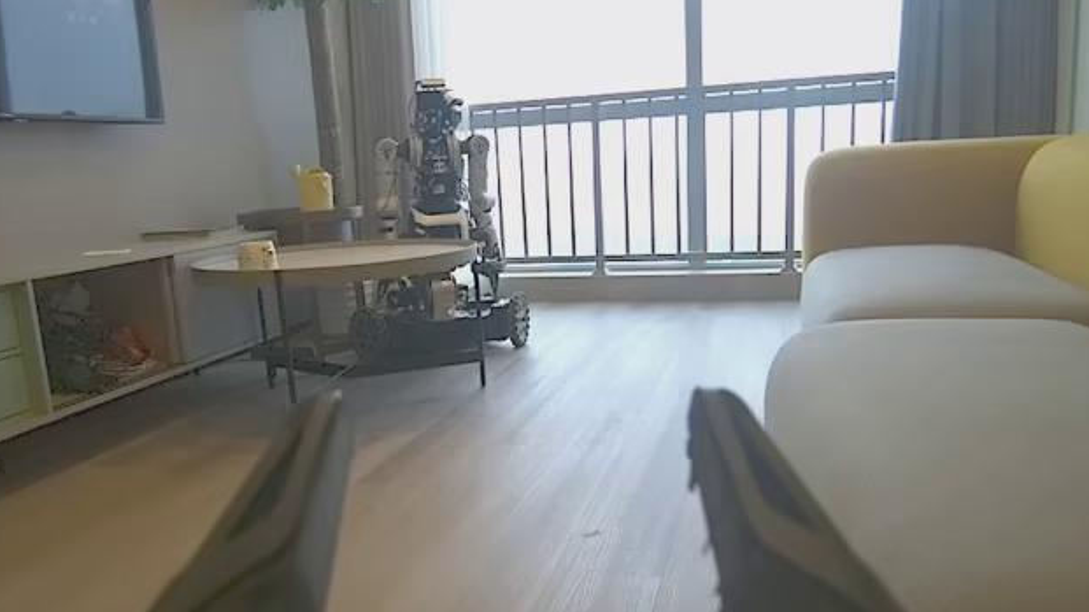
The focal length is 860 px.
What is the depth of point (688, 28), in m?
3.99
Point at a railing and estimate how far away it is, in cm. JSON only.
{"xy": [639, 185], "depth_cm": 419.5}
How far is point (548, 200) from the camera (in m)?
4.35
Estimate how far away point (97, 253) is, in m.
2.34
